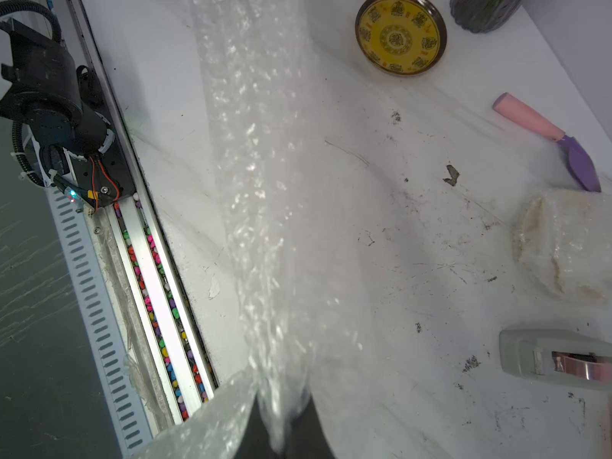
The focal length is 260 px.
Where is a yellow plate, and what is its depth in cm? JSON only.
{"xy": [400, 27], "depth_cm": 44.5}
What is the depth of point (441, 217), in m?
0.396
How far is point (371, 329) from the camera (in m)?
0.358
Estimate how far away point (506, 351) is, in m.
0.355
